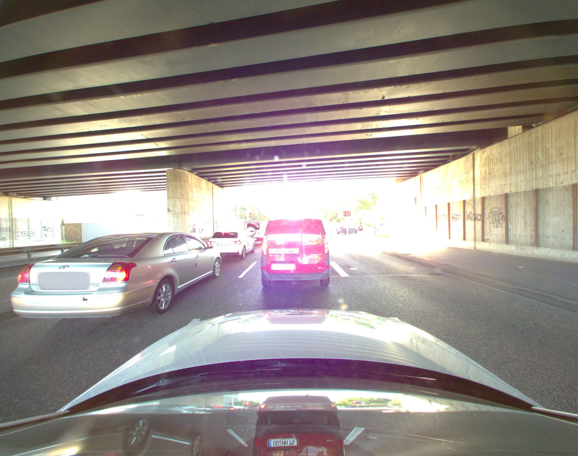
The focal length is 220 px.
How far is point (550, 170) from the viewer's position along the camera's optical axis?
7.14m

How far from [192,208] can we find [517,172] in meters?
15.7

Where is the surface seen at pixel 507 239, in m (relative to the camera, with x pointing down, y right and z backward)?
(0.53, 8.59, -8.68)

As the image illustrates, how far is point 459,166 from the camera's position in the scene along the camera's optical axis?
11085 millimetres

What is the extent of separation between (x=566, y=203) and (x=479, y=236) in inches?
138

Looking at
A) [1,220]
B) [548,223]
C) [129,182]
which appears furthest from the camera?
[1,220]

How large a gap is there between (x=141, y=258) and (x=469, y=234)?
13.1 metres

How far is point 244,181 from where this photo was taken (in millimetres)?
17683

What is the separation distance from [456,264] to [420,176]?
30.1 ft

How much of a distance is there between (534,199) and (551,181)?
2.40ft

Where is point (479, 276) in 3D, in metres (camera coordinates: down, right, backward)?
(1.30, 4.94, -5.73)

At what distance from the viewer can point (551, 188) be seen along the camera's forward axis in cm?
714

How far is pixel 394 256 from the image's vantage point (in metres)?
10.3

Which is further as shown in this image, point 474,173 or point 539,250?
point 474,173

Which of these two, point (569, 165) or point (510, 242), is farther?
point (510, 242)

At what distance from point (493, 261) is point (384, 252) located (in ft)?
15.9

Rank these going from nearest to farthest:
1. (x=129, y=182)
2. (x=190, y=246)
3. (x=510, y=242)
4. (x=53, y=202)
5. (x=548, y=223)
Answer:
(x=190, y=246), (x=548, y=223), (x=510, y=242), (x=129, y=182), (x=53, y=202)

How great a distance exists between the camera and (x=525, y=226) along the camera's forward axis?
7995 mm

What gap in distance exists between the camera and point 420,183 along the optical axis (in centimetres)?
1454

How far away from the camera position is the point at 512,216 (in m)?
8.44

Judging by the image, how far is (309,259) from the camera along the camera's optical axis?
518 cm

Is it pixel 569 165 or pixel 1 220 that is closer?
pixel 569 165

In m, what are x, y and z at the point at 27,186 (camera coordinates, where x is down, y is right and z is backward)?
(-3.22, -21.25, -17.34)
